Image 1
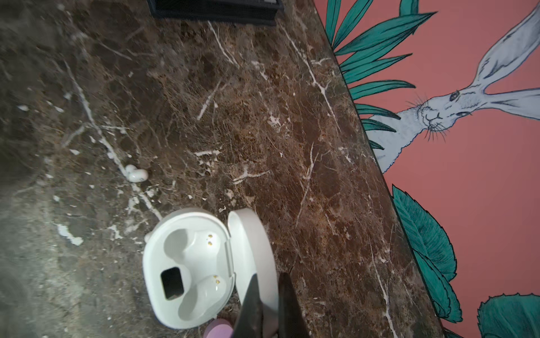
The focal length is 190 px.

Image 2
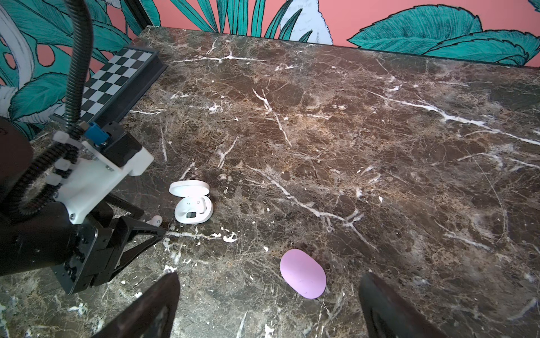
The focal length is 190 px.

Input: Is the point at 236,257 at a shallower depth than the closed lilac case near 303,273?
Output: no
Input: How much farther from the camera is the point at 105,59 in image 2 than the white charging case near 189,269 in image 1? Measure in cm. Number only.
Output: 48
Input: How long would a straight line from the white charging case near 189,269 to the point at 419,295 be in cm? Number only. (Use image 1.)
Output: 57
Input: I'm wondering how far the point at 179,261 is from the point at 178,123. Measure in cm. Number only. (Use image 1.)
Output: 25
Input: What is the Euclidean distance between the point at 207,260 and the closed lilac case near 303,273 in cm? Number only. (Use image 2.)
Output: 14
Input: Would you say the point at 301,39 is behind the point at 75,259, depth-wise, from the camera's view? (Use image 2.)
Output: yes
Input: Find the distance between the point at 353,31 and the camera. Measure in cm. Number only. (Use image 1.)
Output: 47
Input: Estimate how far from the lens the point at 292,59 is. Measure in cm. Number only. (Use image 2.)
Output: 45
